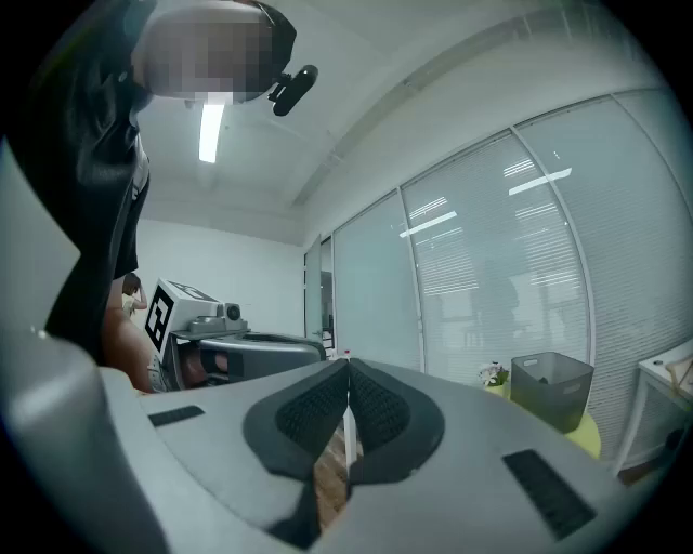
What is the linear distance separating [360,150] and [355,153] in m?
0.089

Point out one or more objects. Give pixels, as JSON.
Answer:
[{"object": "basket", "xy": [551, 391]}]

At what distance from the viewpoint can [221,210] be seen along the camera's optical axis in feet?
7.274

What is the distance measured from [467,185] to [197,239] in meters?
3.311

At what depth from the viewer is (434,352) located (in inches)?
41.31

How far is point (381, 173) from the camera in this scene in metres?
1.619

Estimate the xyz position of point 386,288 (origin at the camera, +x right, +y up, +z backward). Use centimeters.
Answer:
(35.2, -11.6, -145.7)

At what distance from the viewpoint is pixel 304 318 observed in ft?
8.693

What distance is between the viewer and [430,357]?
1.066 metres

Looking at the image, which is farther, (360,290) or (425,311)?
(360,290)

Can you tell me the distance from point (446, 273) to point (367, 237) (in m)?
0.901

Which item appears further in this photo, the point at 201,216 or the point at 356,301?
the point at 201,216

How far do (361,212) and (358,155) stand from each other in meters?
0.947

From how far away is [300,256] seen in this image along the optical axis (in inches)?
112.79

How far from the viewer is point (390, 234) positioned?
1479 millimetres

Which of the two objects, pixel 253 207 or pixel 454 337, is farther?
pixel 253 207

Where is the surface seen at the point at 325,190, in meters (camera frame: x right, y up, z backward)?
(-0.365, 1.416, -2.540)

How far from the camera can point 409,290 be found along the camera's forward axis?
1.269 m
